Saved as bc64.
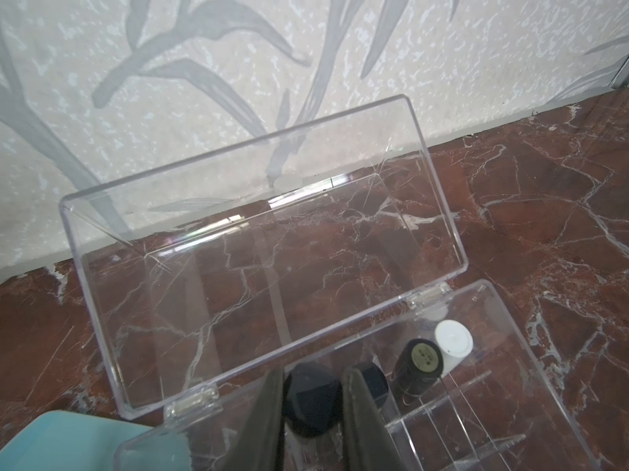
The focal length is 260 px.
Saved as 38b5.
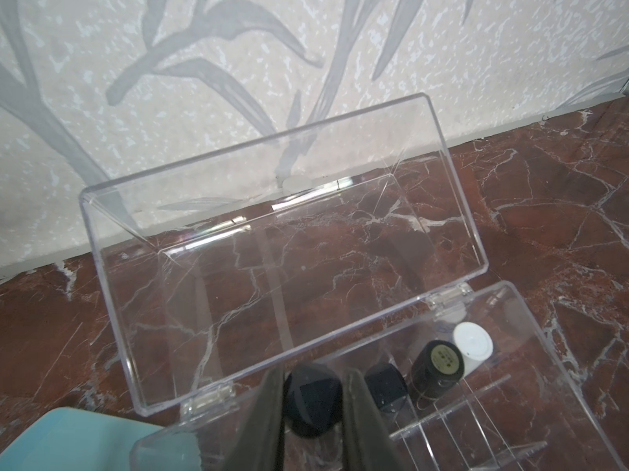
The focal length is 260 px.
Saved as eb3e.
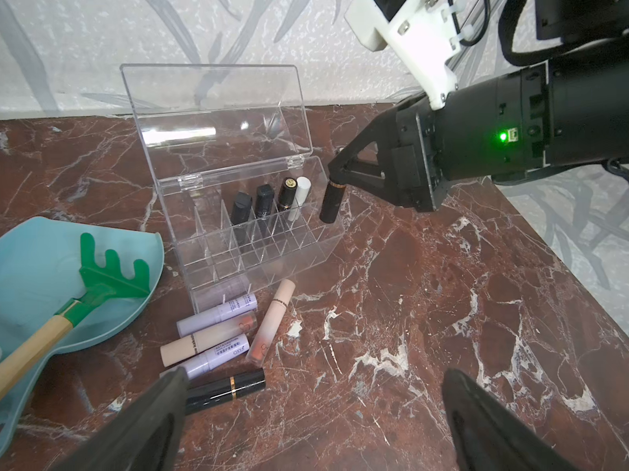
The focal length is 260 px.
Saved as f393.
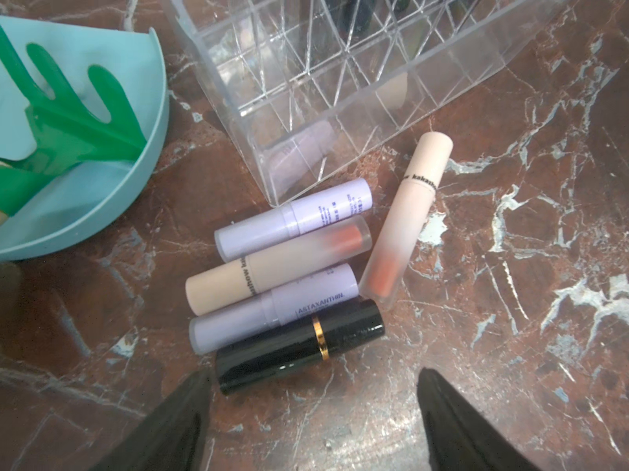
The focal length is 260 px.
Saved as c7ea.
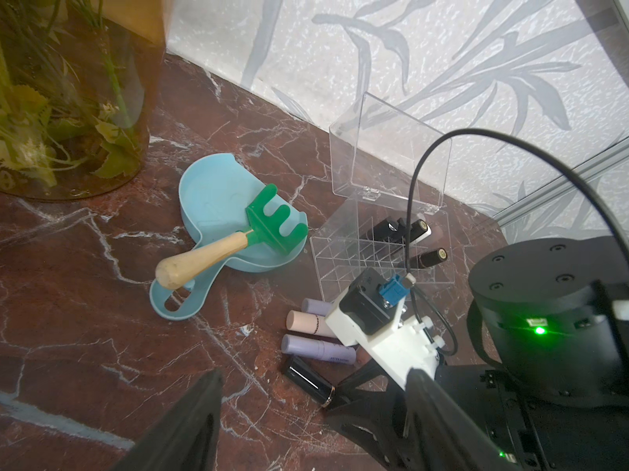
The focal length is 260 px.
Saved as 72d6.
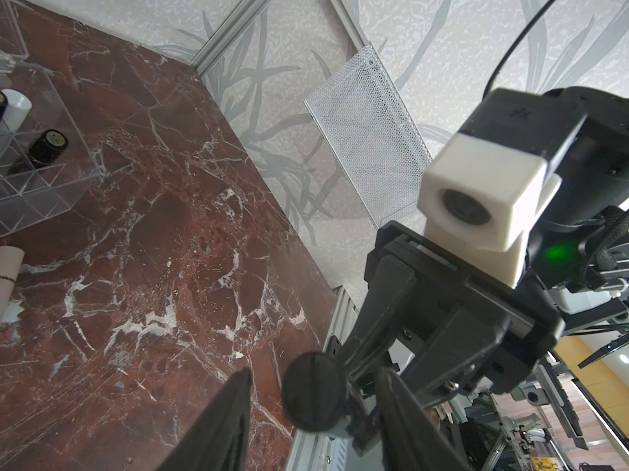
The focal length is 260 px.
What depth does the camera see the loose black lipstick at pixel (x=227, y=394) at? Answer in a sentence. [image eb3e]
By my estimate, the loose black lipstick at pixel (x=227, y=394) is 24.3 cm from the camera.
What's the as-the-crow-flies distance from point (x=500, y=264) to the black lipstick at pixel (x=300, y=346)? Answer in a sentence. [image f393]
In the real scene, point (x=500, y=264) and the black lipstick at pixel (x=300, y=346) are separated by 12.2 cm, point to point.
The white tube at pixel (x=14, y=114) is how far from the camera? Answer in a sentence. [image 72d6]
Seen from the camera, the white tube at pixel (x=14, y=114) lies at a depth of 22.7 cm.
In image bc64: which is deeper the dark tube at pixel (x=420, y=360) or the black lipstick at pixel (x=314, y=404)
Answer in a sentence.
Out of the dark tube at pixel (x=420, y=360) and the black lipstick at pixel (x=314, y=404), the one further from the camera is the dark tube.
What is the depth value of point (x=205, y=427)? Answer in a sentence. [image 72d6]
Seen from the camera, point (x=205, y=427) lies at a depth of 6.8 cm.
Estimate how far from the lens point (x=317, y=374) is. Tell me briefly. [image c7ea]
Point (x=317, y=374) sits 25.6 cm from the camera.
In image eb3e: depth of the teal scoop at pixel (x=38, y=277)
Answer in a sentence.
The z-distance from the camera to the teal scoop at pixel (x=38, y=277) is 25.6 cm.
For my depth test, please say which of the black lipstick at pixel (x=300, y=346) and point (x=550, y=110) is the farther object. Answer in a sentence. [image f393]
Checking the black lipstick at pixel (x=300, y=346) against point (x=550, y=110), the farther from the camera turns out to be point (x=550, y=110).
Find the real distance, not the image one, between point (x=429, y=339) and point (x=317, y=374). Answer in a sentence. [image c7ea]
The actual distance between point (x=429, y=339) and point (x=317, y=374) is close to 11.2 cm.
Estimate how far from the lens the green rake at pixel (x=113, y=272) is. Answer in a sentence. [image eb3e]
The distance from the camera to the green rake at pixel (x=113, y=272) is 26.3 cm.
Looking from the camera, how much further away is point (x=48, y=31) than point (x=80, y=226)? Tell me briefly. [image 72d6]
The extra depth of point (x=48, y=31) over point (x=80, y=226) is 8.0 cm.
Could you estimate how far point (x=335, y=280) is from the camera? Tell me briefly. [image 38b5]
The photo places point (x=335, y=280) at a depth of 25.2 cm.
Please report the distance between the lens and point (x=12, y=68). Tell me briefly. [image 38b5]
The distance between the lens and point (x=12, y=68) is 21.6 cm.
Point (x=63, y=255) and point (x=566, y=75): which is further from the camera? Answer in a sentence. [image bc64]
Measured from the camera, the farther of point (x=63, y=255) and point (x=566, y=75) is point (x=566, y=75).
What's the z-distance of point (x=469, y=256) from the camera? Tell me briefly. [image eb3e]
The z-distance from the camera to point (x=469, y=256) is 46.3 cm.
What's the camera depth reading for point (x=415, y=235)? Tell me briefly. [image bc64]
Point (x=415, y=235) has a depth from the camera of 27.7 cm.
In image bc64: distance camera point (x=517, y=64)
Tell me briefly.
Measured from the camera, point (x=517, y=64) is 37.9 cm away.
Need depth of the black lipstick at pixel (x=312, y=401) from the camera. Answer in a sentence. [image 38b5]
The black lipstick at pixel (x=312, y=401) lies at roughly 8.0 cm from the camera.
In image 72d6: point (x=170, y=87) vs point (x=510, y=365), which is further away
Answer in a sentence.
Of the two, point (x=170, y=87) and point (x=510, y=365), the farther is point (x=170, y=87).
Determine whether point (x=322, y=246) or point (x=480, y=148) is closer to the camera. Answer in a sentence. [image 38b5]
Between point (x=322, y=246) and point (x=480, y=148), the one closer to the camera is point (x=322, y=246).
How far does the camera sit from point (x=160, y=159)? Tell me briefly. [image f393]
Measured from the camera, point (x=160, y=159) is 14.6 cm away.
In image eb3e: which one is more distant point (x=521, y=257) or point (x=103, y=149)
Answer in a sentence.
As for point (x=521, y=257) and point (x=103, y=149), the farther away is point (x=521, y=257).
